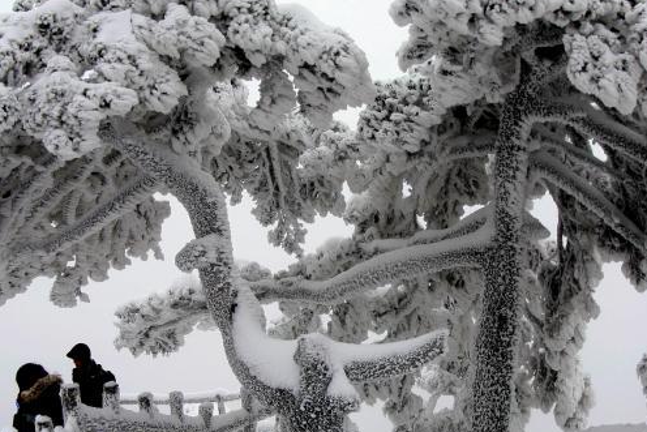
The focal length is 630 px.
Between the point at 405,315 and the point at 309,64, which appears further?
the point at 405,315

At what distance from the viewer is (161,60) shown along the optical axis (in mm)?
5087

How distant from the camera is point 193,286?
7.25 meters

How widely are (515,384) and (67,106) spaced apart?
19.6ft

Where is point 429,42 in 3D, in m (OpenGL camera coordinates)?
(0.97, 1.55, -5.82)

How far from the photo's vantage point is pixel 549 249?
7.93 meters

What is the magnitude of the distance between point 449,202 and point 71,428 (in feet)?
15.7

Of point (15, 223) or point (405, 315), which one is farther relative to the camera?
point (405, 315)

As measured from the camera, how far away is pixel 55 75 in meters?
4.79

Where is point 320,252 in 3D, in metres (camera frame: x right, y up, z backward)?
(-0.03, -0.42, -7.08)

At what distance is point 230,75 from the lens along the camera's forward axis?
17.5 ft

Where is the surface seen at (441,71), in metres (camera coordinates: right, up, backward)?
(1.06, 1.28, -5.74)

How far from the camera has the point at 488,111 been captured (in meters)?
6.84

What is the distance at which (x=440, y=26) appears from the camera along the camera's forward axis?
5419mm

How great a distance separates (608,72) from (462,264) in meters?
2.57

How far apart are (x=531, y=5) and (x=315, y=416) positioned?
364cm

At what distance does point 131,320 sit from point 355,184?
3.03 metres

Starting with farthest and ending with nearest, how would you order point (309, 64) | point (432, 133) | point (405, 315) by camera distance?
1. point (405, 315)
2. point (432, 133)
3. point (309, 64)

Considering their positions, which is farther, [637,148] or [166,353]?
[166,353]

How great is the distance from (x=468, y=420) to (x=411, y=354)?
96.5 inches

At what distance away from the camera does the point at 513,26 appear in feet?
17.1

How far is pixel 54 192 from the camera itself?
20.0 feet

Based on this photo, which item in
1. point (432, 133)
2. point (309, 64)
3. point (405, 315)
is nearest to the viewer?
point (309, 64)
